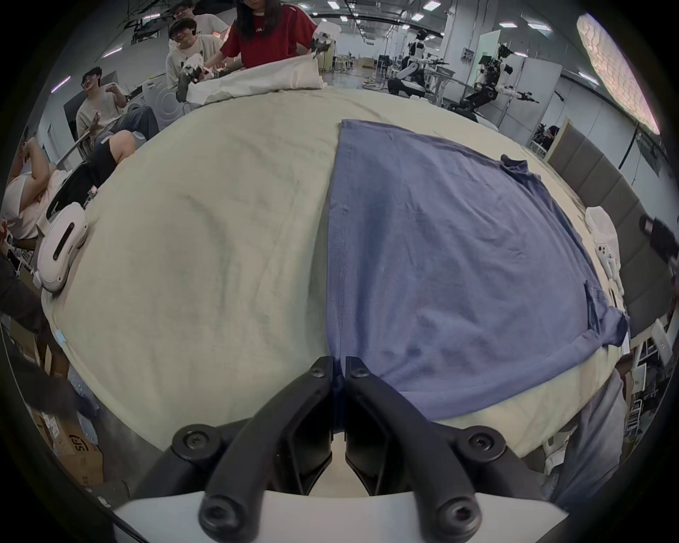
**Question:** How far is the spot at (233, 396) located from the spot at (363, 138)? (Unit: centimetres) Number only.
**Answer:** 39.1

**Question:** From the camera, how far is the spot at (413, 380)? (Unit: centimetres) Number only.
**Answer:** 13.0

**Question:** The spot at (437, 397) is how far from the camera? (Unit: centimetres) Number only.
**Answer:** 12.4

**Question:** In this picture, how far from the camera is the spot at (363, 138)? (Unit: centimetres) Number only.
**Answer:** 30.1

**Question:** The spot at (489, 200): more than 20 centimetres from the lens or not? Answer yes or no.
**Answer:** Yes

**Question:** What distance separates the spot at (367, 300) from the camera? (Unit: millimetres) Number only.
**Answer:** 152

